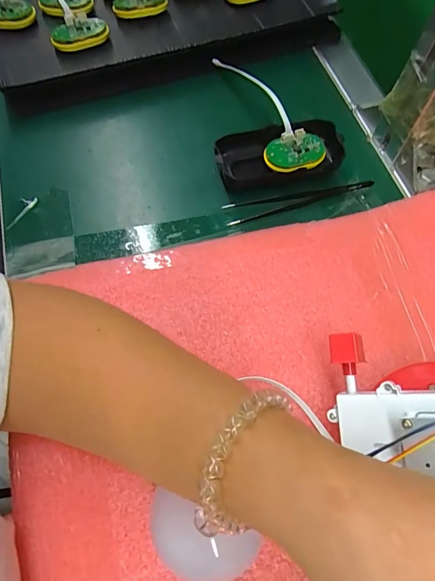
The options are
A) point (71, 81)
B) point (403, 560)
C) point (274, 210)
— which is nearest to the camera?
point (403, 560)

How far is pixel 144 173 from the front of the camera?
0.350 metres

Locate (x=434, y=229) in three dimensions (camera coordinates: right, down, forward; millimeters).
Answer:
(182, -51, 320)

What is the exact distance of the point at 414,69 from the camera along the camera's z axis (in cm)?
29.9

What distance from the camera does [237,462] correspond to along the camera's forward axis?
13.8 centimetres

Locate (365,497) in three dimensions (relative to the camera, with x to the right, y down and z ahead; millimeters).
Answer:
(48, 67, 124)

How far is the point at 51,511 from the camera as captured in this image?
0.760 ft

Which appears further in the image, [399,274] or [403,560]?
[399,274]

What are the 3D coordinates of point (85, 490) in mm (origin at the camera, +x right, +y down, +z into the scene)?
(-82, 124, 237)

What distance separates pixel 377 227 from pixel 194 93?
230 mm

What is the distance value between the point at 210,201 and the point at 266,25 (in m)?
0.207

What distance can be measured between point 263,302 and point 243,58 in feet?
0.912

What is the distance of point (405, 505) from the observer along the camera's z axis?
121mm

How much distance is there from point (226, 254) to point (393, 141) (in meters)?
0.190

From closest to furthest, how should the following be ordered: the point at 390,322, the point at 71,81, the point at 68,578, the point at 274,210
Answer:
the point at 68,578, the point at 390,322, the point at 274,210, the point at 71,81

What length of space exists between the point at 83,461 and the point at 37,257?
164 mm

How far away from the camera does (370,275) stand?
0.979ft

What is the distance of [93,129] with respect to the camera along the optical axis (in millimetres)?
379

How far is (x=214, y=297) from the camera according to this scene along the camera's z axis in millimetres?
289

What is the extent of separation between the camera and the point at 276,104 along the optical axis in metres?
0.345

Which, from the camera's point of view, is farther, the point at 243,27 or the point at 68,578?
the point at 243,27

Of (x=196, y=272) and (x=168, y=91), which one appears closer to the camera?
(x=196, y=272)

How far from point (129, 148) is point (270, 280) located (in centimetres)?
18.9
